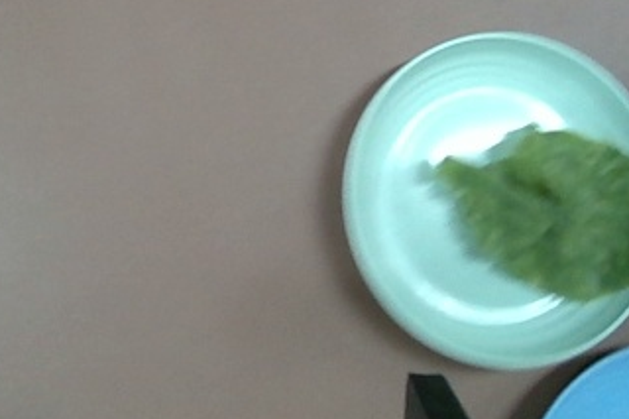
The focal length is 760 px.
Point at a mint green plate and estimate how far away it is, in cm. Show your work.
Location: (474, 87)
Edge pixels: (506, 32), (506, 366)
Size in pixels = 366 − 32 = 334 px
Actual size ≈ 19.9 cm
Distance from the camera = focal length × actual size ÷ size in pixels = 760 × 19.9 ÷ 334 = 45.3 cm
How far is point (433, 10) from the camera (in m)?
0.493
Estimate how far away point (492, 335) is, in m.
0.445
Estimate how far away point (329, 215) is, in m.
0.467
